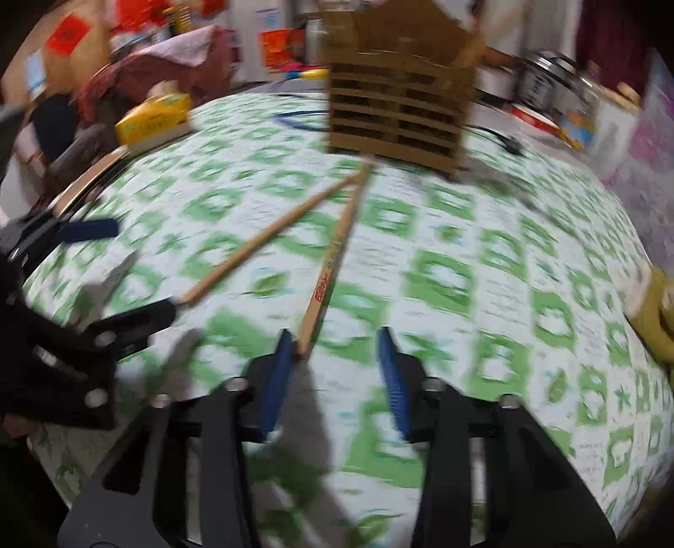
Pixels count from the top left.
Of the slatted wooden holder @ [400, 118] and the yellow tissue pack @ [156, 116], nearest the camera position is the slatted wooden holder.
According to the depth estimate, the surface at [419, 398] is 0.074m from the camera.
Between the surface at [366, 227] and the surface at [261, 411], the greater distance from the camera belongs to the surface at [366, 227].
